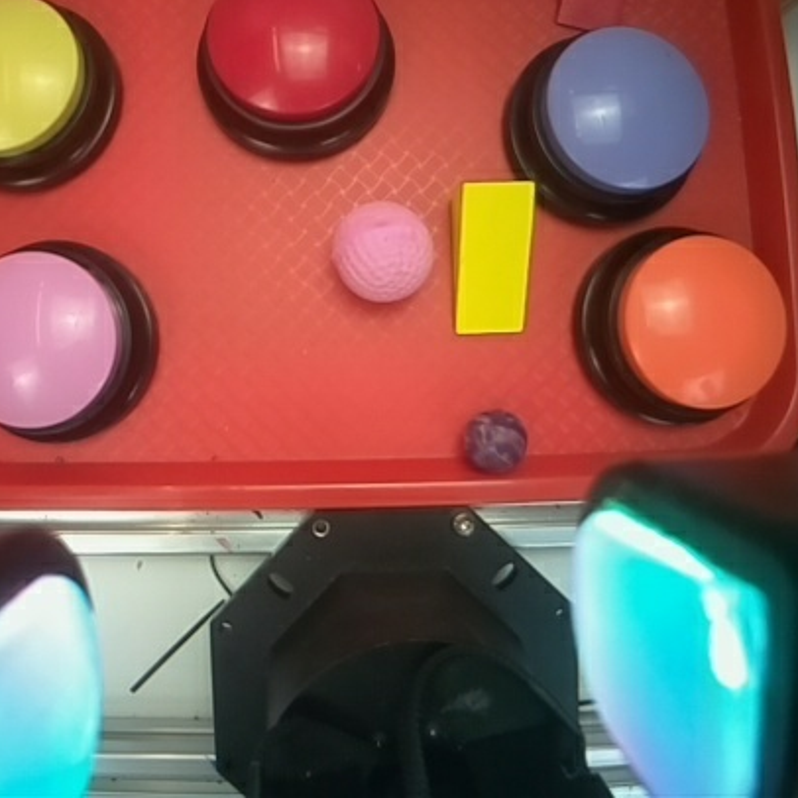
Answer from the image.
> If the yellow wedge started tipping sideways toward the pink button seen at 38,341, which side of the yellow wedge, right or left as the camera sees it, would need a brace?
left
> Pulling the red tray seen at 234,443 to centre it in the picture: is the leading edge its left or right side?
right
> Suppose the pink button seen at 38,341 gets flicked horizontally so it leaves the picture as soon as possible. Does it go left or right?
left
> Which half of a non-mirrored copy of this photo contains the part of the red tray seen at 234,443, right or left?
left
